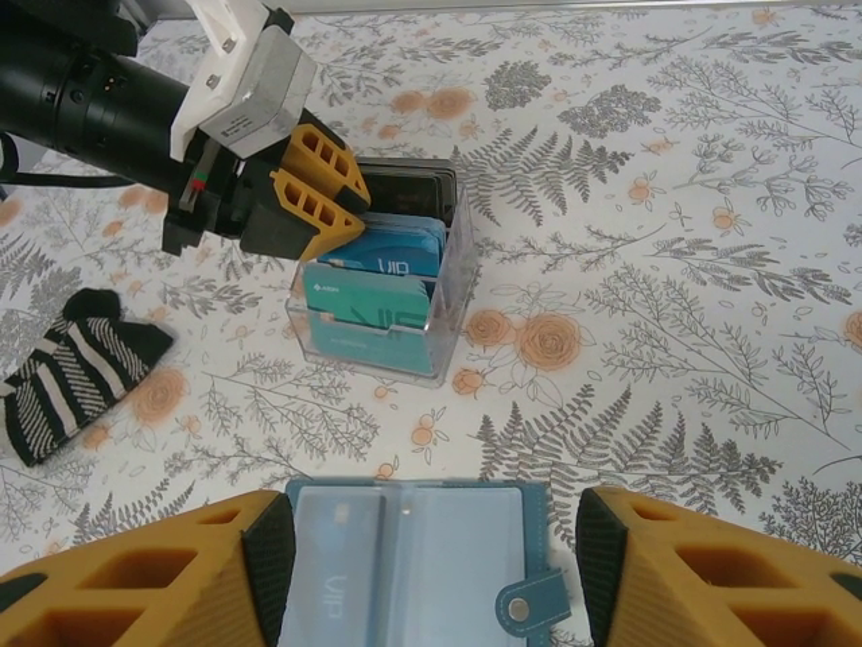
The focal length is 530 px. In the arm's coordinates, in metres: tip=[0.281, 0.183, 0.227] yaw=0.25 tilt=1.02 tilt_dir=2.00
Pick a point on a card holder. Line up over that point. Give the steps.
Card holder: at (408, 562)
Spot straight below the gripper: (546, 590)
Offset right in the picture ≈ -0.074 m
Offset up in the picture ≈ 0.017 m
Picture right, in the arm's axes = (cos(yaw), sin(yaw)) = (cos(0.25), sin(0.25)) = (0.969, 0.247)
Picture up, in the arm's axes = (-sin(yaw), cos(yaw)) = (-0.247, 0.969)
Move = offset right * picture right + offset up * picture up = -0.074 * (0.969, 0.247) + 0.017 * (-0.247, 0.969) = (-0.076, -0.002) m
New position = tip + move = (0.281, 0.183) + (-0.076, -0.002) = (0.205, 0.181) m
Distance to move = sqrt((-0.076)^2 + (-0.002)^2) = 0.076 m
Lined up to begin with (within 0.02 m)? 0.076 >= 0.02, so no
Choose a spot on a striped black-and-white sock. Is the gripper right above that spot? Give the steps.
Striped black-and-white sock: at (103, 357)
Spot straight below the gripper: (546, 590)
Offset right in the picture ≈ -0.330 m
Offset up in the picture ≈ 0.174 m
Picture right, in the arm's axes = (cos(yaw), sin(yaw)) = (cos(0.25), sin(0.25)) = (0.969, 0.247)
Picture up, in the arm's axes = (-sin(yaw), cos(yaw)) = (-0.247, 0.969)
Move = offset right * picture right + offset up * picture up = -0.330 * (0.969, 0.247) + 0.174 * (-0.247, 0.969) = (-0.363, 0.087) m
New position = tip + move = (0.281, 0.183) + (-0.363, 0.087) = (-0.082, 0.270) m
Distance to move = sqrt((-0.363)^2 + 0.087^2) = 0.373 m
Lined up (within 0.02 m)? 0.373 >= 0.02, so no
